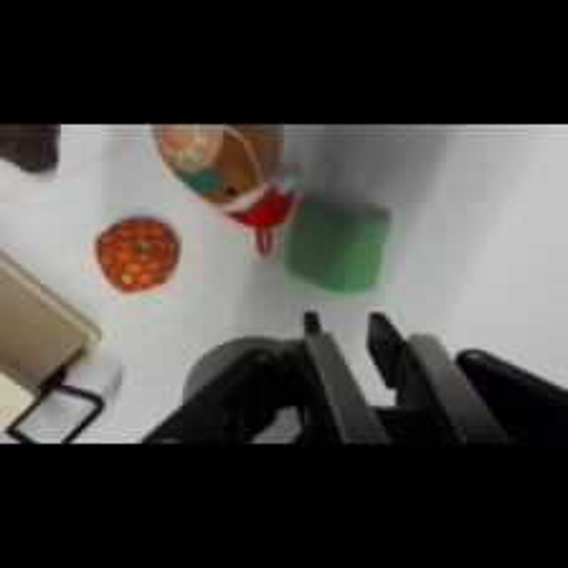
If things can only be pushed leftward in the camera's view, which of the toy or the green triangle should be pushed to widen the gap between them? Format: JSON
Answer: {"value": "the toy"}
Between the green triangle and the toy, which would min() with key set to pixel x return, the green triangle or the toy? Format: JSON
Answer: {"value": "the toy"}
